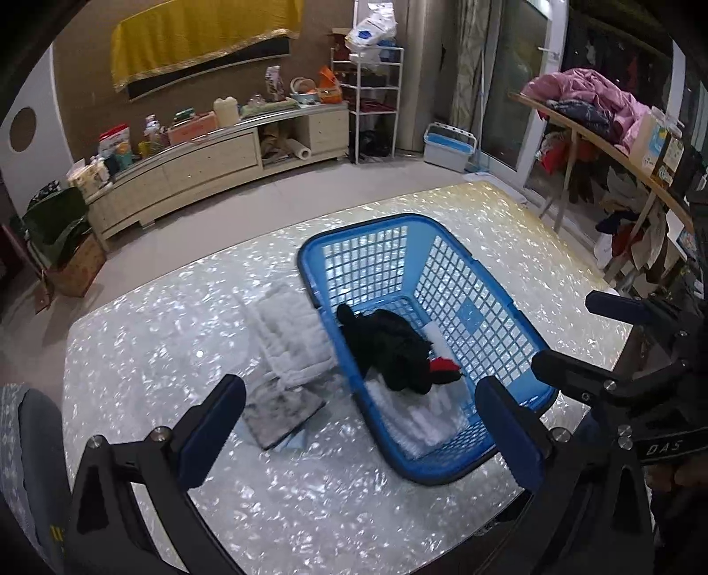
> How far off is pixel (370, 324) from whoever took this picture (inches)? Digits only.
12.2
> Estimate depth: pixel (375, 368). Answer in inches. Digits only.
11.3
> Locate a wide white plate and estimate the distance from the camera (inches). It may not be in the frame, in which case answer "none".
none
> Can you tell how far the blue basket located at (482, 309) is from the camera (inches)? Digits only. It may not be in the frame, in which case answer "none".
11.3
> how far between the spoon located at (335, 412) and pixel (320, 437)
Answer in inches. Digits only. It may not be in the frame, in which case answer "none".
none
